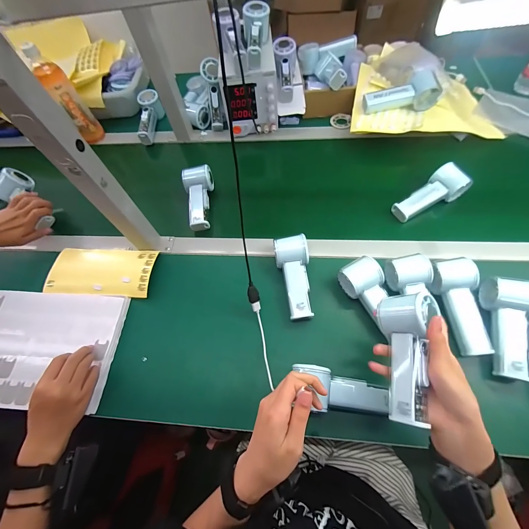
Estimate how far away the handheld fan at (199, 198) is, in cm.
58.2
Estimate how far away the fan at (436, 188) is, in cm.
53.5
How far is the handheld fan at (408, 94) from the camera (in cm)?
58.7
